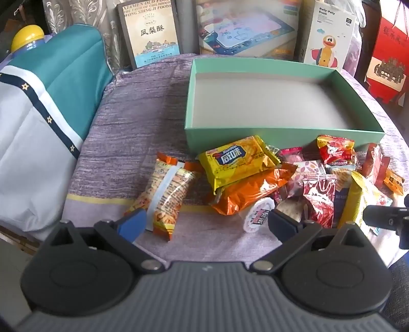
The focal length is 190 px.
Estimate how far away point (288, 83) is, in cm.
40.5
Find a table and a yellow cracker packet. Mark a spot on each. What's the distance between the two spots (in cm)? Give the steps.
Table: at (143, 128), depth ≈ 34.0 cm
Yellow cracker packet: at (240, 161), depth ≈ 22.0 cm
Difference across the image ≈ 17.1 cm
Depth difference = 34.0 − 22.0 = 12.0 cm
Distance = √(difference across the image² + depth difference²) = √(17.1² + 12.0²) = 20.9 cm
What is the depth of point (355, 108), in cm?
32.2
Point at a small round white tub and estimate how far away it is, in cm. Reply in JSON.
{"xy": [258, 216], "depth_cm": 21.0}
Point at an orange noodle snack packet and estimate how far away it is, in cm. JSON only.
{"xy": [163, 194], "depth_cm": 21.5}
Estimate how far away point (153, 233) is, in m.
0.224
